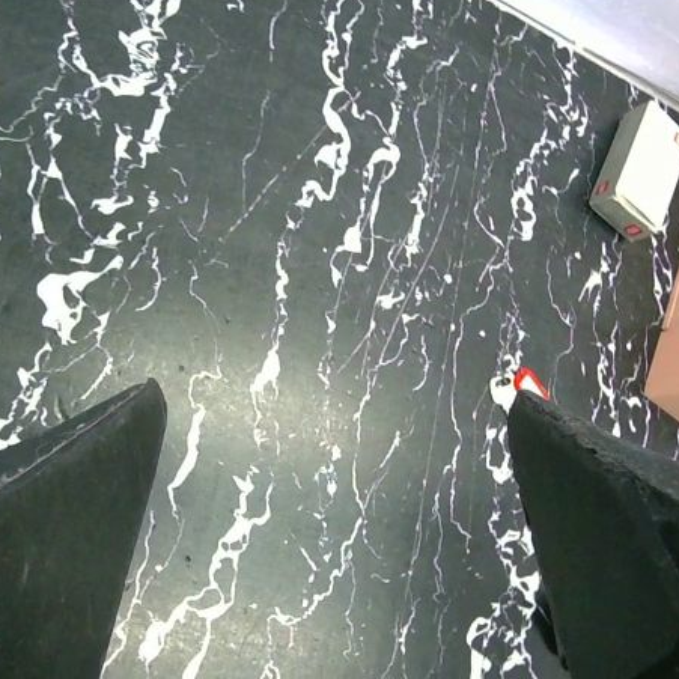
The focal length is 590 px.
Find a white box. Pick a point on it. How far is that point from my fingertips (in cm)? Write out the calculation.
Where the fingertips would meet: at (332, 396), depth ≈ 14.9 cm
White box: at (640, 173), depth ≈ 49.3 cm
Ahead = object depth − fingertip depth = 49.3 − 14.9 = 34.4 cm
Right of the fingertips ≈ 25.5 cm
Down from the fingertips ≈ -14.3 cm
Total distance = √(ahead² + right² + down²) = √(34.4² + 25.5² + (-14.3)²) = 45.1 cm
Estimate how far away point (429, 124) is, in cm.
45.3
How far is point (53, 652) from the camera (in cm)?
9.3
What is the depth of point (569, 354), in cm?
47.6
